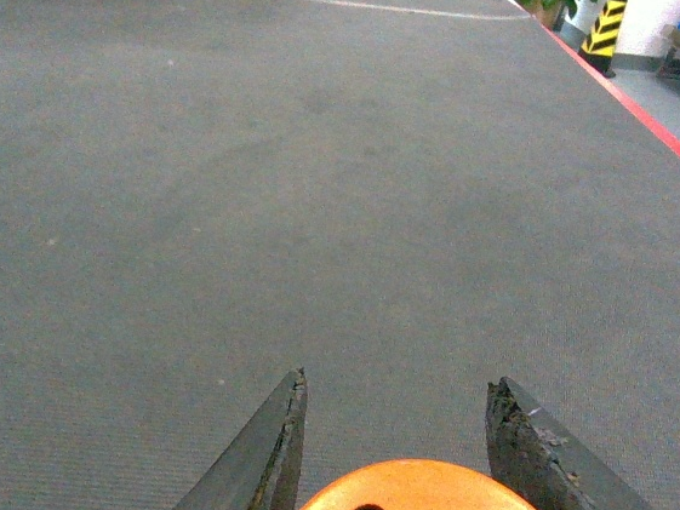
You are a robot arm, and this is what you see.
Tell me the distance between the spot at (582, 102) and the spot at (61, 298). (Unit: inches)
Approximately 29.4 inches
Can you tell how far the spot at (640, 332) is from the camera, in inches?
Approximately 13.6 inches
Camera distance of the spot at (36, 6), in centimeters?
Approximately 86.8 centimeters
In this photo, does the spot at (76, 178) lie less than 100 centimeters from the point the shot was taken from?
Yes
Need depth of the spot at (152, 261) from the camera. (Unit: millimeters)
Approximately 355 millimeters
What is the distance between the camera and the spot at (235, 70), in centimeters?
Approximately 70.0 centimeters
